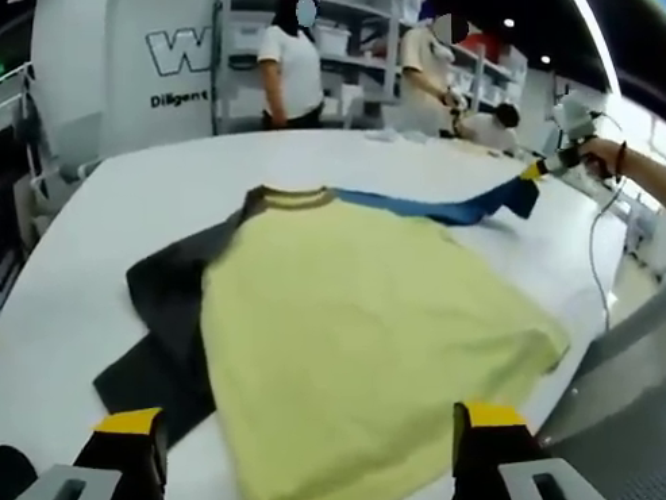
Prompt: Any idea how far the point at (380, 375) is from the point at (260, 470) (centimetres)?
Response: around 10.8 centimetres

Prompt: I'd like to know the distance between the point at (523, 215) and the point at (247, 333). Give it in centimetres.
Response: around 52.8 centimetres

Prompt: Assess if the point at (241, 77) is at a larger distance from the camera than the point at (291, 38). Answer yes or no.
Response: yes

